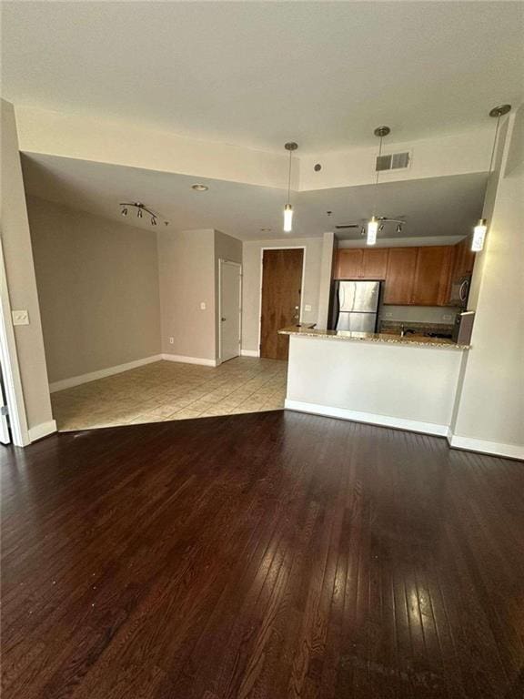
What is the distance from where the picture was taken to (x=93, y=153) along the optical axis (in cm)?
245

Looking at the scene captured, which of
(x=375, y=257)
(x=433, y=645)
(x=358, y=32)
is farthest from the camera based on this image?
(x=375, y=257)

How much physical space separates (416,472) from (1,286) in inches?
148

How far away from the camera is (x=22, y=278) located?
248 centimetres

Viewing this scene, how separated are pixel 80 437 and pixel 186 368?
260cm

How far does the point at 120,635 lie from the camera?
120cm

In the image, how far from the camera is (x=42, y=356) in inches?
107

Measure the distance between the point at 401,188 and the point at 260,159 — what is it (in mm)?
1424

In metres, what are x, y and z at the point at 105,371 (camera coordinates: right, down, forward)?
(-2.58, 0.37, 4.72)

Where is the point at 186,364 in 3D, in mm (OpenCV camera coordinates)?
(-1475, 295, 5602)

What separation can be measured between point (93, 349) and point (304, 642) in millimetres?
4518

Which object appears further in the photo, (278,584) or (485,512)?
(485,512)

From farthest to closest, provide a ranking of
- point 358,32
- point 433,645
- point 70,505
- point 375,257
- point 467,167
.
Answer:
1. point 375,257
2. point 467,167
3. point 70,505
4. point 358,32
5. point 433,645

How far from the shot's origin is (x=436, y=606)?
53.4 inches

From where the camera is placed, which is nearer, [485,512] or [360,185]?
[485,512]

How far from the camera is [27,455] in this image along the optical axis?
8.14 ft

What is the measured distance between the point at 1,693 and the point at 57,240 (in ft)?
14.1

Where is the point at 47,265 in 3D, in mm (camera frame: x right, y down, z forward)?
(-2820, -1108, 3752)

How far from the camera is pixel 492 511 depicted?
6.53 feet

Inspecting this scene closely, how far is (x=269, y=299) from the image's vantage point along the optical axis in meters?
5.99

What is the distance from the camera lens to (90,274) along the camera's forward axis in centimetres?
432

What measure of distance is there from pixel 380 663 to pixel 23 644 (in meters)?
1.45

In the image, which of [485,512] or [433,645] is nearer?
[433,645]
